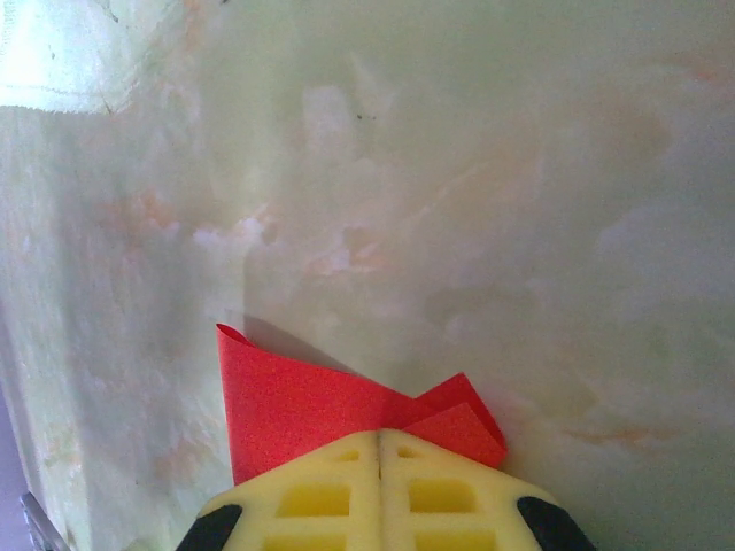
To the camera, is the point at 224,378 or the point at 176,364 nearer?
the point at 224,378

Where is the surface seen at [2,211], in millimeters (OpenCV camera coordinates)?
(-262, -46, 315)

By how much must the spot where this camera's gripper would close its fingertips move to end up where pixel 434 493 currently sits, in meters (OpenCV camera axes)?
(0.009, -0.002, -0.021)

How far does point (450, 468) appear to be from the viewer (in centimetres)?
7.3

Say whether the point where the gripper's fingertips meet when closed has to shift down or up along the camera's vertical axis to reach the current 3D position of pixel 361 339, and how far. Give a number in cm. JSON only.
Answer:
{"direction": "up", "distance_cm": 2.3}

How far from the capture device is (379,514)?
0.061 metres

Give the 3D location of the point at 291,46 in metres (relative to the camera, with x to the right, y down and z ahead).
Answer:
(-0.016, -0.047, 0.091)

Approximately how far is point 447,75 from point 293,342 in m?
0.070

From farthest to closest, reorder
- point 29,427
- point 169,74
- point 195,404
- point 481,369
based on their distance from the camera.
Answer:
point 29,427
point 195,404
point 169,74
point 481,369

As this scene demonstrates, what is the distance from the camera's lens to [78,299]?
0.229 meters

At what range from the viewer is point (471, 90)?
68 millimetres

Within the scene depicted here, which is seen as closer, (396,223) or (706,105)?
(706,105)

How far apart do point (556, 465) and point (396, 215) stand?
0.161ft

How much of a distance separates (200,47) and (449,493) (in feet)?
0.382

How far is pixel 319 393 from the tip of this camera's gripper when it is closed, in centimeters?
1.9

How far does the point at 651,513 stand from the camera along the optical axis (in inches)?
2.43

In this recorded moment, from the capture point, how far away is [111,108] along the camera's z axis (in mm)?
156

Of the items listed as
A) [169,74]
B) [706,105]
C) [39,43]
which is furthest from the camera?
[39,43]

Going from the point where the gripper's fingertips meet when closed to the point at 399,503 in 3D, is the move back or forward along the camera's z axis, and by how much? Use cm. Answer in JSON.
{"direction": "back", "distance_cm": 3.0}

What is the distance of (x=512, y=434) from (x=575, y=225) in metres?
0.036

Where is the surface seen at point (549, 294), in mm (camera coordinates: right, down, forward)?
(26, 3, 65)

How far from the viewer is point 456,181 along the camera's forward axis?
7.2 centimetres

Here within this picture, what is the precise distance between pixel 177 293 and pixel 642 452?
136mm

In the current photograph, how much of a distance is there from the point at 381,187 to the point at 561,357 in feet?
0.138

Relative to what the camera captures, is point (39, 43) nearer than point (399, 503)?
No

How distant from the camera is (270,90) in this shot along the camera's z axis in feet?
0.322

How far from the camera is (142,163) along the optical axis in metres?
0.148
